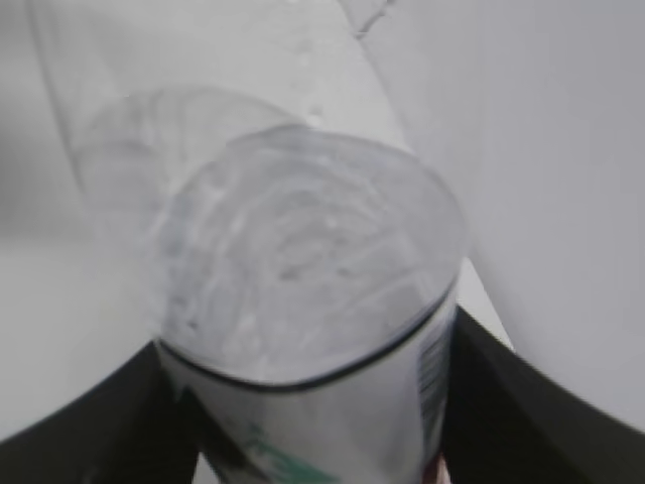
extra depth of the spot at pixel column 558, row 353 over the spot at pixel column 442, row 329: 281 mm
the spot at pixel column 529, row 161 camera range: 394 mm
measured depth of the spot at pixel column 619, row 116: 351 mm
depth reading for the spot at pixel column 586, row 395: 370 mm
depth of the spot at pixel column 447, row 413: 100 mm
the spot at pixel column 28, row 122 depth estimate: 215 mm
